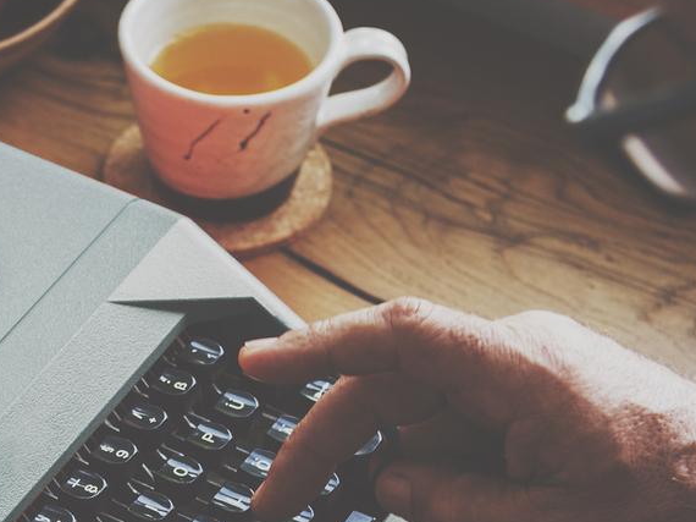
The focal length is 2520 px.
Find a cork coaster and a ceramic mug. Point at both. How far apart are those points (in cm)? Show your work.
Cork coaster: at (227, 212), depth ≈ 105.5 cm
Ceramic mug: at (247, 122), depth ≈ 100.1 cm
Offset in the image plane ≈ 3.1 cm
Depth offset = 105.5 - 100.1 = 5.4 cm
Total distance = √(offset in the image plane² + depth offset²) = √(3.1² + 5.4²) = 6.2 cm
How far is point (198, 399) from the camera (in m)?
0.92
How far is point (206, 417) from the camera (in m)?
0.92
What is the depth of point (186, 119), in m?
1.01
